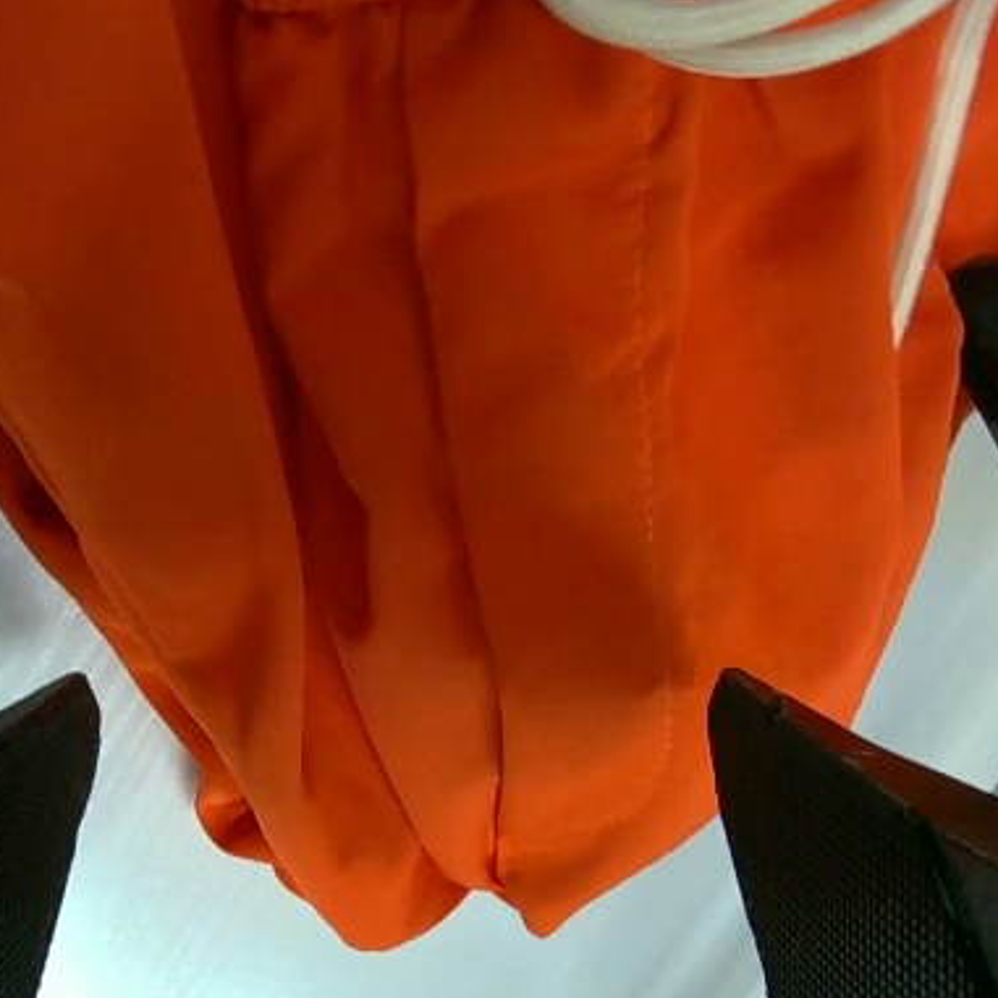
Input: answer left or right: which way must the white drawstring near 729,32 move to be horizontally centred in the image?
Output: Left.
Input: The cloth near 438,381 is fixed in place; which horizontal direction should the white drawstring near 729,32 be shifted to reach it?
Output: Left.
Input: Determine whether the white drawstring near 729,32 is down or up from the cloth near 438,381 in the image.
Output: Up.
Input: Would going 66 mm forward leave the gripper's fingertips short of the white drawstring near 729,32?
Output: No.
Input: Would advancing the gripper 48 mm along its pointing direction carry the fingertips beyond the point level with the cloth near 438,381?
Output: Yes.
